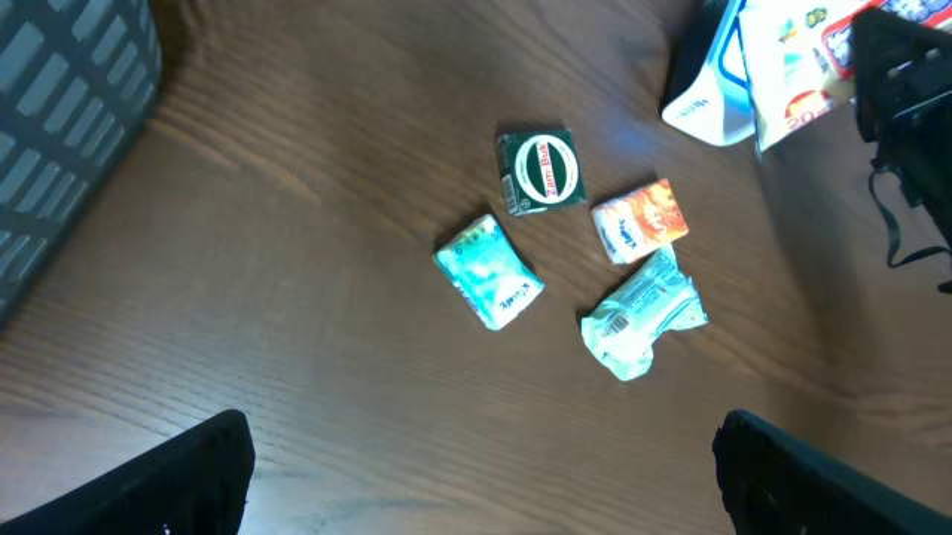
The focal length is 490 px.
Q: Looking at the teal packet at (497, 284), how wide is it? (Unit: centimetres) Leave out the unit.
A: 5.0
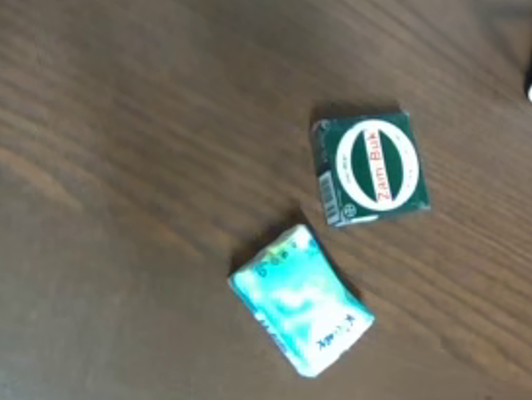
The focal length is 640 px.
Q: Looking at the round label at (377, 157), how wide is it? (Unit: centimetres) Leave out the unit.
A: 5.4
